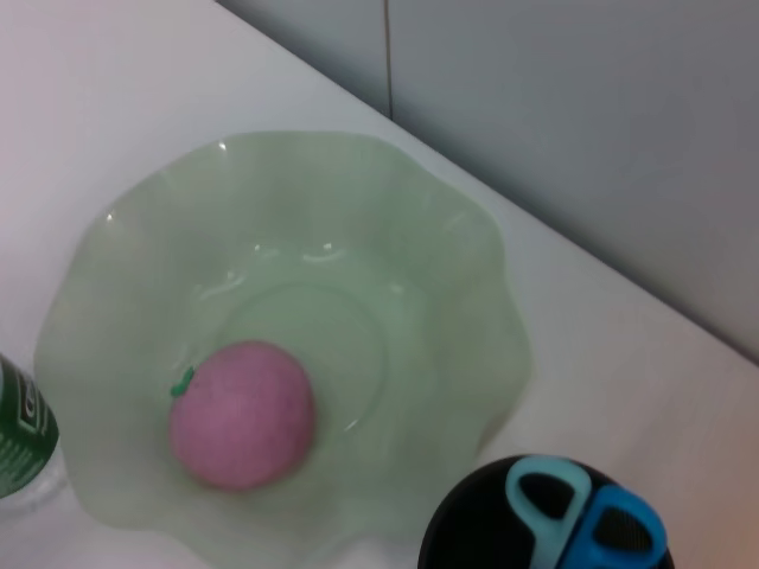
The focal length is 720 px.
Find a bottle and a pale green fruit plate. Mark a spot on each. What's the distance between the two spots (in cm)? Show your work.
Bottle: at (32, 473), depth ≈ 32.0 cm
Pale green fruit plate: at (317, 243), depth ≈ 39.2 cm
Offset across the image ≈ 15.9 cm
Depth offset = 39.2 - 32.0 = 7.2 cm
Distance = sqrt(offset across the image^2 + depth offset^2) = sqrt(15.9^2 + 7.2^2) = 17.5 cm
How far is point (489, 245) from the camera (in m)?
0.34
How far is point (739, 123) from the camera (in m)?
0.29
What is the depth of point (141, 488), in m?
0.30
